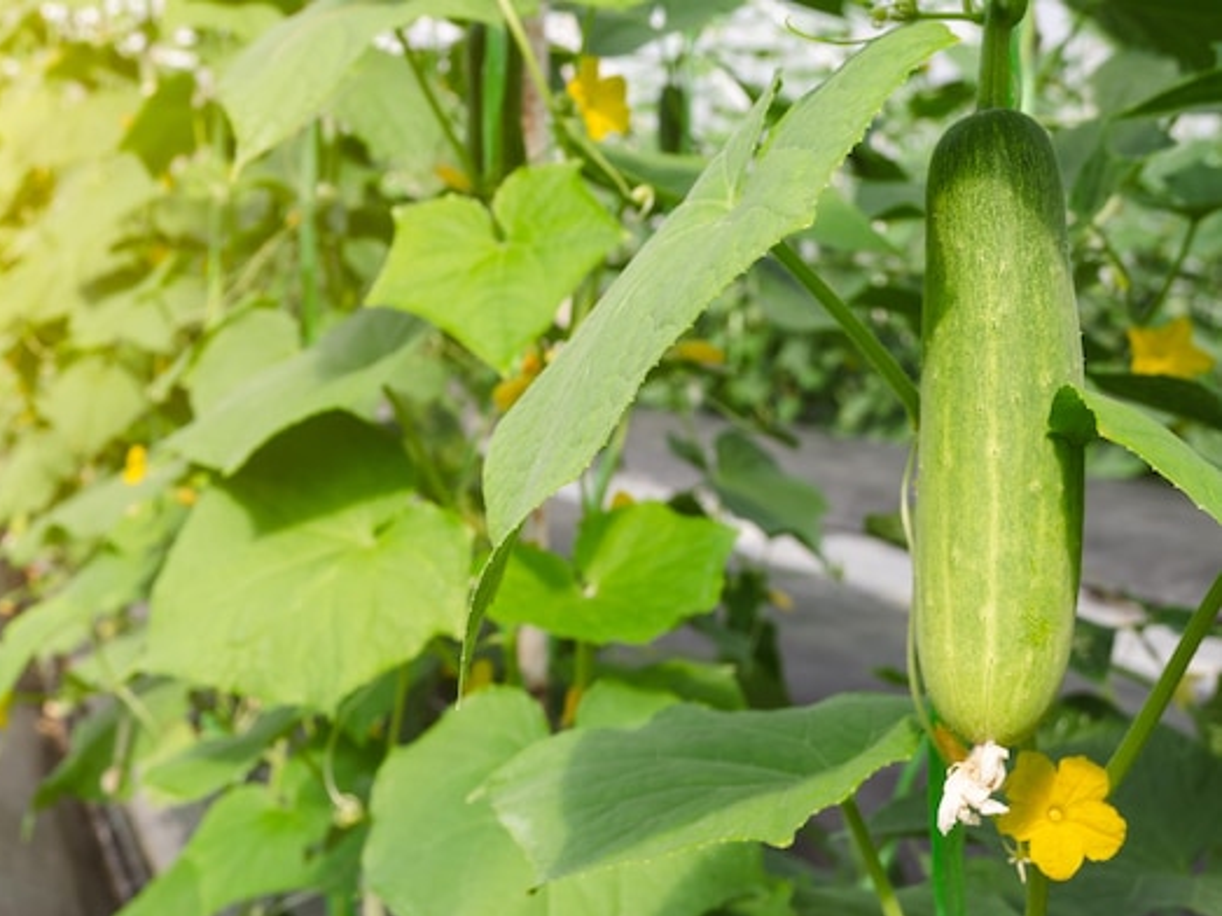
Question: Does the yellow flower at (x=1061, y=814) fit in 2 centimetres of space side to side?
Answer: no

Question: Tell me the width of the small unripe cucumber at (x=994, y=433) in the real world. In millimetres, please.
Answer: 44 millimetres

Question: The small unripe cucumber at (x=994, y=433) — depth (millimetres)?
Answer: 677 millimetres

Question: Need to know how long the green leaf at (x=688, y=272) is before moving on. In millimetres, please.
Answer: 161 millimetres

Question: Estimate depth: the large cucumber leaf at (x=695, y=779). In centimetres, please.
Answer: 76.9 centimetres

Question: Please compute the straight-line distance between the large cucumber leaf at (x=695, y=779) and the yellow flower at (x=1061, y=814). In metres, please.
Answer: 0.110 metres

